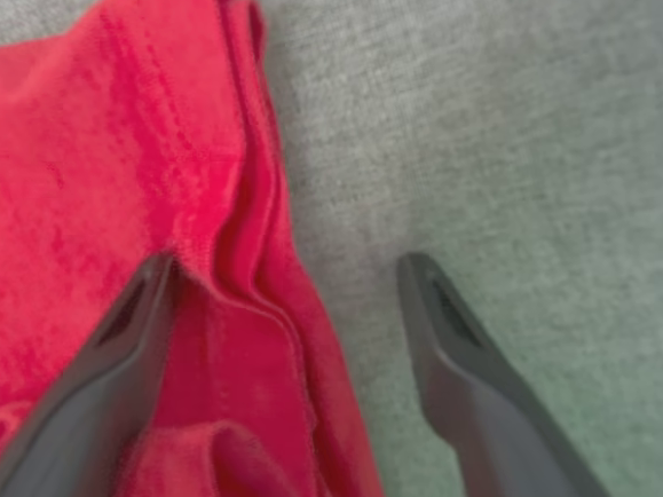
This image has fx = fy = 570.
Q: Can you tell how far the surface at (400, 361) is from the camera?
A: Its depth is about 10.2 cm.
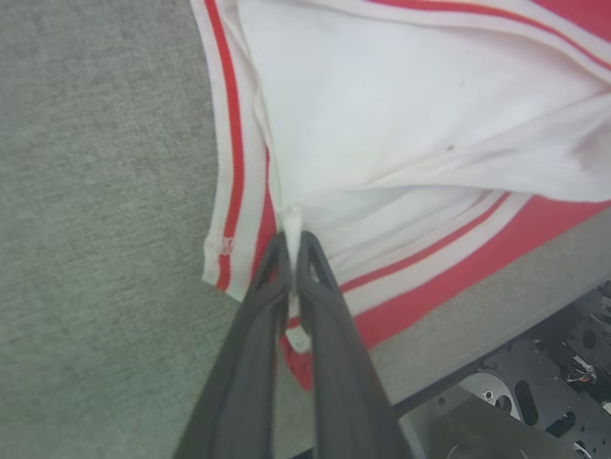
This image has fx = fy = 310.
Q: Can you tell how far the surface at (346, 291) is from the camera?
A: Its depth is about 11.4 cm.
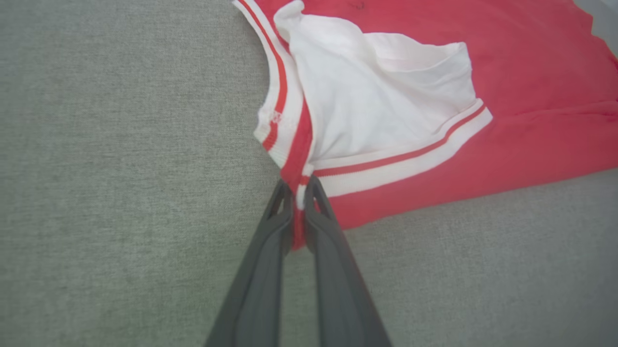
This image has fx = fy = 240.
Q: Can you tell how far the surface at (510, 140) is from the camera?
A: Its depth is about 18.2 cm.
